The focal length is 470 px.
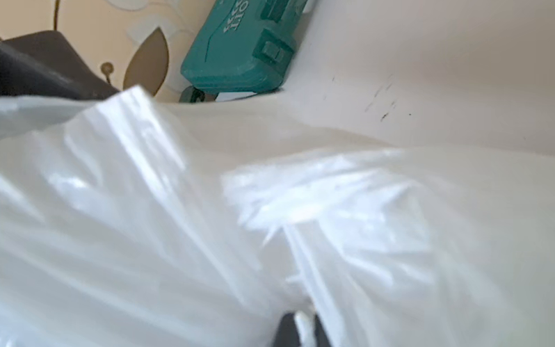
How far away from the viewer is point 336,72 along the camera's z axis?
49.8 cm

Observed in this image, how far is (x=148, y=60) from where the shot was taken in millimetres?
684

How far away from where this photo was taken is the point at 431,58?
41.1cm

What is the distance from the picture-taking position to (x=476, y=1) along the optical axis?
397mm

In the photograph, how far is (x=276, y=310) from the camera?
0.11 meters

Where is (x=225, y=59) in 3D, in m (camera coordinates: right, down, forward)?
(-0.064, -0.139, 0.586)

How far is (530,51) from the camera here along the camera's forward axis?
0.34m

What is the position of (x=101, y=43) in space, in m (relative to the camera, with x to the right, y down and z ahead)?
(-0.242, -0.172, 0.640)

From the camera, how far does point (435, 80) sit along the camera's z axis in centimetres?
39.7

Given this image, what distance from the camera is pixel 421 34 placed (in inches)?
16.93

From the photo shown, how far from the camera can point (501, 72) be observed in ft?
1.16

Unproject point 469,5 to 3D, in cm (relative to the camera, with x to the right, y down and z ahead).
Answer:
(17.7, -14.5, 40.2)
